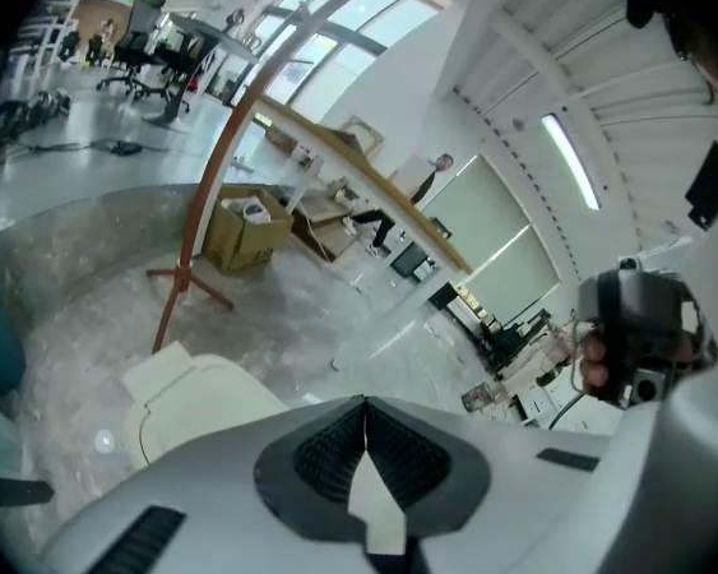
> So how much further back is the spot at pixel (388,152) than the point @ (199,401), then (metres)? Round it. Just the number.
2.7
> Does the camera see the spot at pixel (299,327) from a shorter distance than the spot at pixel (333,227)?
Yes.
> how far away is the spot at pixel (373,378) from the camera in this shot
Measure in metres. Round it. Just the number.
1.1
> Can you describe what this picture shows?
A tilted wide-angle view of a bright workshop with a wooden-topped table, a cardboard box, office chairs and people in the background, with gripper jaws at the bottom edge.
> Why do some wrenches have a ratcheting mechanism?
It lets you keep turning a fastener without lifting and repositioning the wrench after each stroke.
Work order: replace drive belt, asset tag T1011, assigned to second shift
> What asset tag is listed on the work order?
T1011
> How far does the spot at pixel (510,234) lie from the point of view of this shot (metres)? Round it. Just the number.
3.2
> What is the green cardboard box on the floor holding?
The box is brown, with whitish items inside.
